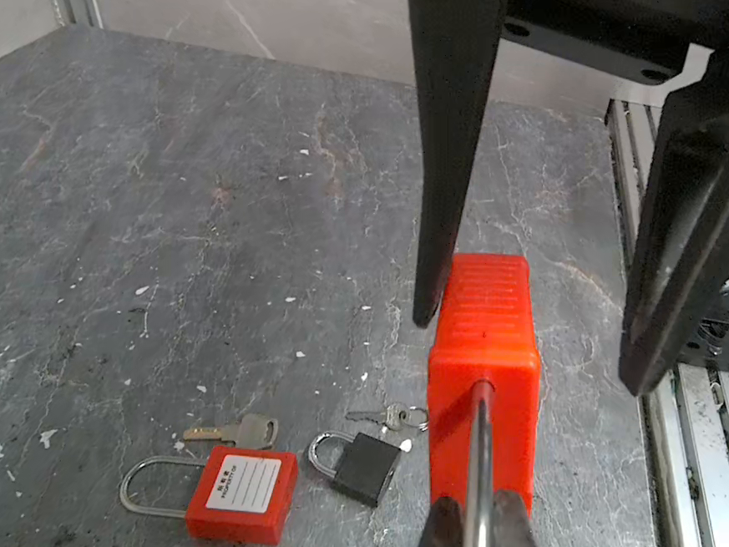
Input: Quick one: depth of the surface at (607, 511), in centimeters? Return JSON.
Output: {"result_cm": 31.9}
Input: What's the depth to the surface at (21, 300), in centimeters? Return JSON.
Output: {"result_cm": 45.0}
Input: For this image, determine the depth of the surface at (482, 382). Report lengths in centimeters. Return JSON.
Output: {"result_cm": 10.1}
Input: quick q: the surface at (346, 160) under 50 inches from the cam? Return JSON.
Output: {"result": true}
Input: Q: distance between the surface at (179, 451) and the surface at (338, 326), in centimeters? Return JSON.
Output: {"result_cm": 12.2}
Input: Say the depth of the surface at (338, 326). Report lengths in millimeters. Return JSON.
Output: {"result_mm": 424}
